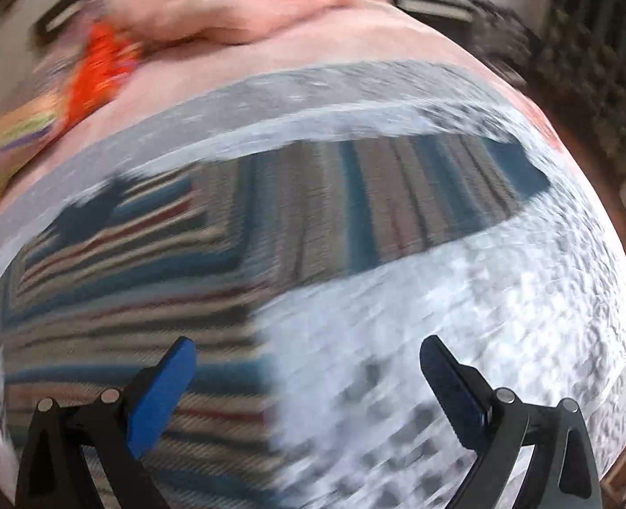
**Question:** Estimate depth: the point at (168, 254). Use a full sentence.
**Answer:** Along the camera's viewing axis, the point at (168, 254) is 0.239 m out.

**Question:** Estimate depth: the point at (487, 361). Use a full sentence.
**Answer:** Along the camera's viewing axis, the point at (487, 361) is 0.184 m out.

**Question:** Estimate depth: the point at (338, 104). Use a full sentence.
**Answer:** Along the camera's viewing axis, the point at (338, 104) is 0.331 m out.

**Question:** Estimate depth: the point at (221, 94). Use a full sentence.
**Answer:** Along the camera's viewing axis, the point at (221, 94) is 0.373 m out.

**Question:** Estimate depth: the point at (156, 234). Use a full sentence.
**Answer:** Along the camera's viewing axis, the point at (156, 234) is 0.251 m out.

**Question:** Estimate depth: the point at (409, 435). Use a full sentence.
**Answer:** Along the camera's viewing axis, the point at (409, 435) is 0.165 m out.

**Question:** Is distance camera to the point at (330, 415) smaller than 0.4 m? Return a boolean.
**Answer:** True

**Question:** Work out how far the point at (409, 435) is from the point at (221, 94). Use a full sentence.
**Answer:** A straight line from the point at (409, 435) to the point at (221, 94) would be 0.506 m long.

